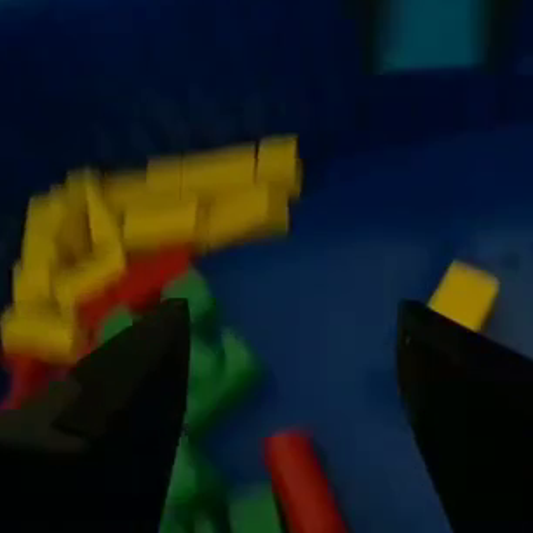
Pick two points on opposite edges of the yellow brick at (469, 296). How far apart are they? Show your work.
True span ≈ 3.0 cm
Opposite edges: (442, 282), (490, 307)
Span in the image = √((490 − 442)² + (307 − 282)²) = 54 px
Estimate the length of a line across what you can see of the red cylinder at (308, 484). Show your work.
True span ≈ 2.9 cm
Opposite edges: (278, 496), (325, 478)
Span in the image = √((325 − 278)² + (496 − 478)²) = 50 px
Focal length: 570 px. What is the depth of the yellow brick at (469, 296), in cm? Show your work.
Distance from the camera = focal length × true span ÷ span in the image = 570 × 3.0 ÷ 54 = 31.7 cm
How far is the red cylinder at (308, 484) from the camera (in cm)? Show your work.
Distance from the camera = focal length × true span ÷ span in the image = 570 × 2.9 ÷ 50 = 33.1 cm
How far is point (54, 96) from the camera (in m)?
0.396
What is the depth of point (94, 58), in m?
0.365
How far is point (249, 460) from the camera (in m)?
0.357
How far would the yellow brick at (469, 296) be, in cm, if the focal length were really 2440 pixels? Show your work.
Distance from the camera = focal length × true span ÷ span in the image = 2440 × 3.0 ÷ 54 = 135.6 cm
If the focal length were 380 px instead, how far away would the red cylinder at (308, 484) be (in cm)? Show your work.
Distance from the camera = focal length × true span ÷ span in the image = 380 × 2.9 ÷ 50 = 22.0 cm
